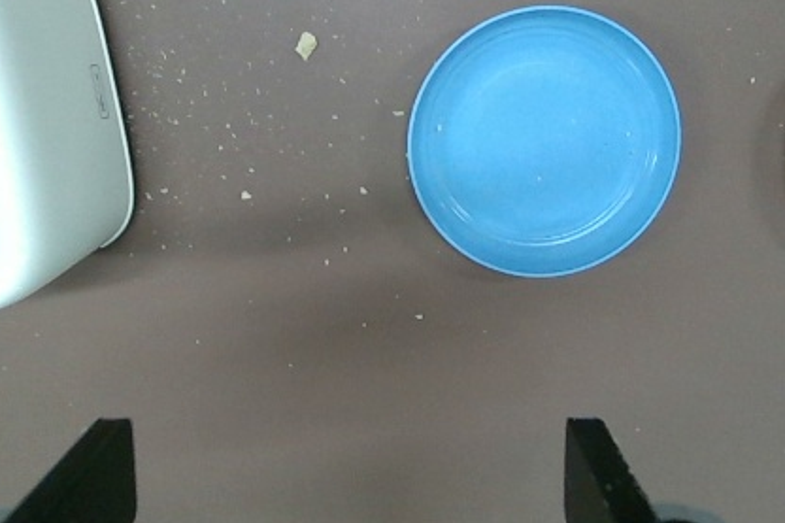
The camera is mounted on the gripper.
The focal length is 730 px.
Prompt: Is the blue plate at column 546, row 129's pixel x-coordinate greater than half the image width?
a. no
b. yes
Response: b

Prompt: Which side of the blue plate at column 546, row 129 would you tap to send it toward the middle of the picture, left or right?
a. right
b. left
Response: a

